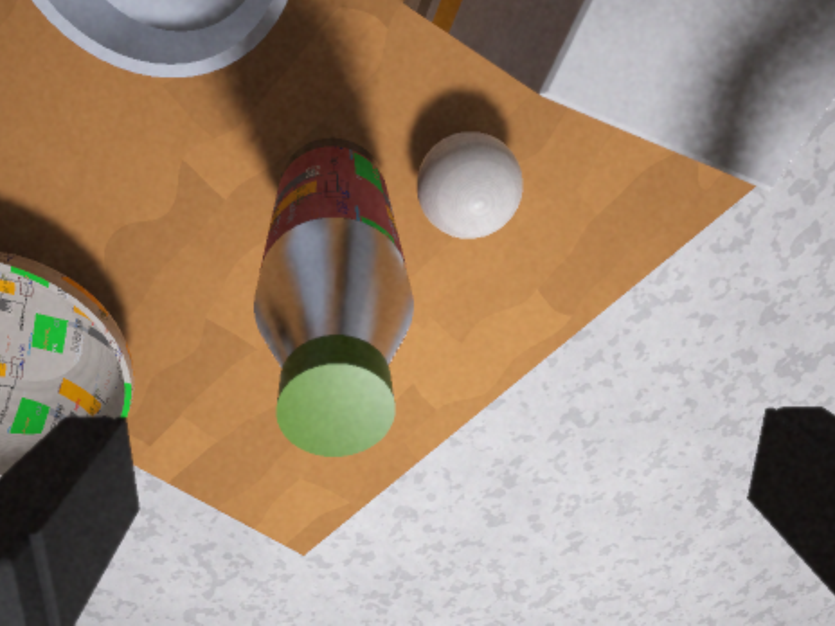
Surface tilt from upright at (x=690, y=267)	90°
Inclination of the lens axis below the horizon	58°
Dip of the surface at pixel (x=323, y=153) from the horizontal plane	90°
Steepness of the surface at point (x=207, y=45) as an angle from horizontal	68°
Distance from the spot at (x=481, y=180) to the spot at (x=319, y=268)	0.10 m
